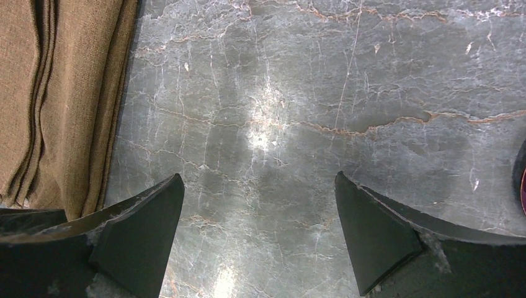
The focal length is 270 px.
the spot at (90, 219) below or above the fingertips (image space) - below
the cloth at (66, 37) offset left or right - 151 millimeters to the left
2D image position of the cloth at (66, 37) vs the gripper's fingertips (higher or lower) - higher
